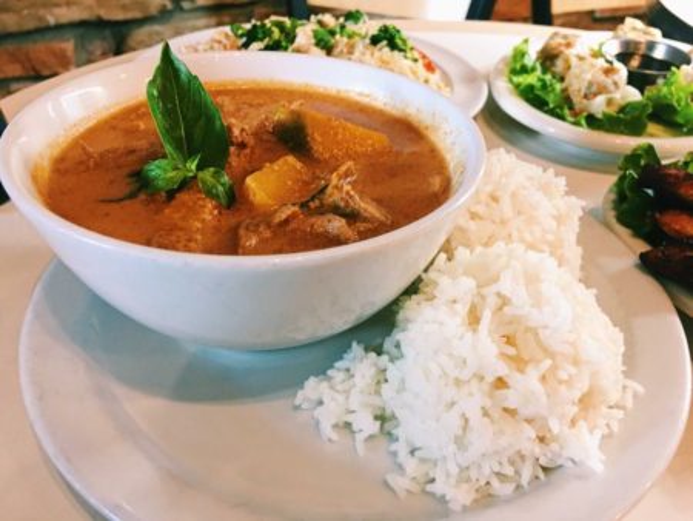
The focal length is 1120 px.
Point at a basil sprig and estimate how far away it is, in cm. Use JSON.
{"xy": [187, 134], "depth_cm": 39.1}
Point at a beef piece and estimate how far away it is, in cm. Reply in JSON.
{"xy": [293, 231], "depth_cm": 37.7}
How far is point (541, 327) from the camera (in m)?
0.349
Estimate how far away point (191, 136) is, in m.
0.392
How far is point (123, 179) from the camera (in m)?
0.407
